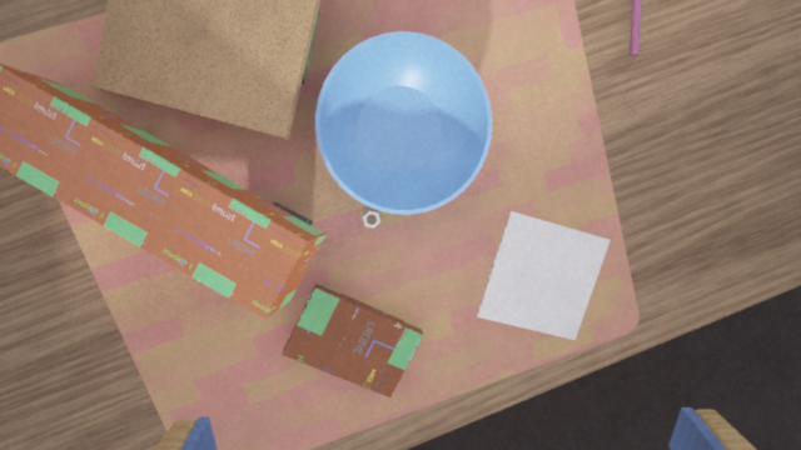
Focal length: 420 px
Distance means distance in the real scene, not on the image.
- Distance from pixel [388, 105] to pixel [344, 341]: 19 cm
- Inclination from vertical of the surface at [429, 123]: 89 degrees
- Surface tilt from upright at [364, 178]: 40 degrees
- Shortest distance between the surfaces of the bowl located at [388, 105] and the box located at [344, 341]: 8 cm
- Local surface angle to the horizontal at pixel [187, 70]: 18 degrees
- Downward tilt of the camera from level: 78 degrees
